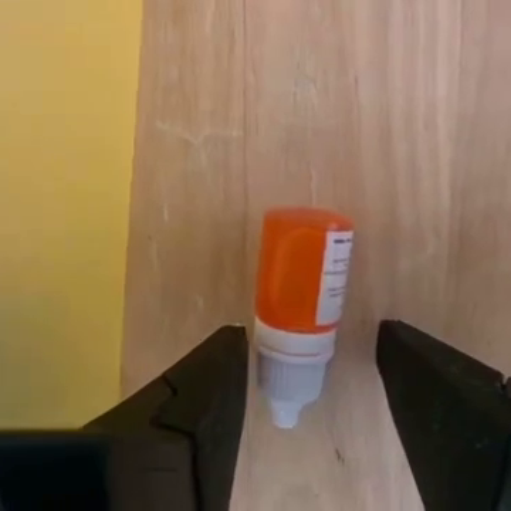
Query: Give the fingertip-relative position of the small orange bottle near <305, 291>, gripper frame.
(A) 0.4 centimetres to the left, 2.0 centimetres up and 1.9 centimetres back (B) 0.4 centimetres to the left, 2.0 centimetres down and 1.9 centimetres back
Result: A
